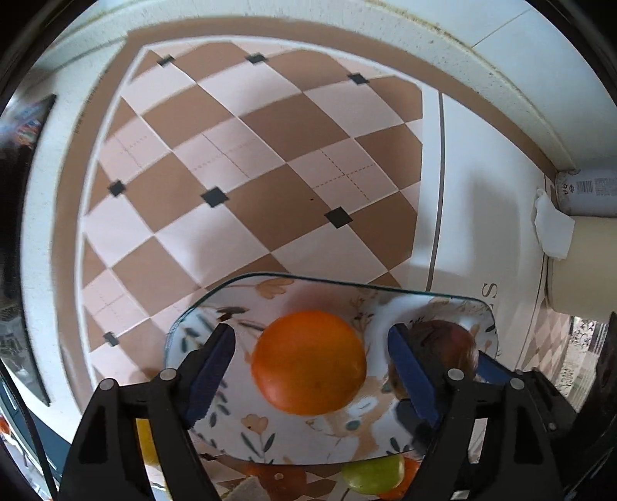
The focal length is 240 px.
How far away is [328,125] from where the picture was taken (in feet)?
0.476

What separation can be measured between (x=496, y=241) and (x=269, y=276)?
0.715 ft

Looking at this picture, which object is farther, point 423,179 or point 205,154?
point 423,179

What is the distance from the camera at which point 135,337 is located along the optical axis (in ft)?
0.447

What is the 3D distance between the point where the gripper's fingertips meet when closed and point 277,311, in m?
0.023

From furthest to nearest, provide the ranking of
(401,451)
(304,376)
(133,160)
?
(401,451)
(133,160)
(304,376)

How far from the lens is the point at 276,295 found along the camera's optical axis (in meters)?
0.132

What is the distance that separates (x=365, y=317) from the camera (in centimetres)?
15.2

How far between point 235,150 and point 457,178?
0.178 metres

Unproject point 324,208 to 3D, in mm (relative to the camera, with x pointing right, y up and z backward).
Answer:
(9, 35, -151)

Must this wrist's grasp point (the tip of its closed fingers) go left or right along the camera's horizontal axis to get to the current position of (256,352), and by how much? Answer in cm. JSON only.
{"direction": "left", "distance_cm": 2.7}

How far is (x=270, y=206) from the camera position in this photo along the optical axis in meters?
0.145

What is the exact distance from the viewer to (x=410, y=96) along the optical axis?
0.500 ft

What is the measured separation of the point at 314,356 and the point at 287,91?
17.0cm

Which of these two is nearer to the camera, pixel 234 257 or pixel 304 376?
pixel 304 376

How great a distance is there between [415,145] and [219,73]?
0.163 meters

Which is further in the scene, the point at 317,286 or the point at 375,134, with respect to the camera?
the point at 375,134

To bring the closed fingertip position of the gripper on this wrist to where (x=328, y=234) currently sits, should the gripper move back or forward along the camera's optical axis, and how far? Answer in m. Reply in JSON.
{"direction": "forward", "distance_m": 0.022}

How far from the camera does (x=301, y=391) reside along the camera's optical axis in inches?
3.97

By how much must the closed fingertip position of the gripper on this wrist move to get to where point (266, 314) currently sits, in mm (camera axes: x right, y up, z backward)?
(-26, 3, -10)

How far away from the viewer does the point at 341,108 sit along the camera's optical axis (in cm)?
14.5

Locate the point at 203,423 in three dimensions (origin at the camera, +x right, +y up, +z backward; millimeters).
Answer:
(-77, -117, -128)

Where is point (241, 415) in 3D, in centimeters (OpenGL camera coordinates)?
(-5.2, -11.6, -14.6)

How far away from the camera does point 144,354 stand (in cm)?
13.9

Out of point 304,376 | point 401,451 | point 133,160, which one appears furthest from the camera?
point 401,451

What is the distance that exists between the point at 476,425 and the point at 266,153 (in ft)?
1.381

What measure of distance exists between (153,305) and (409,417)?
17.7 centimetres
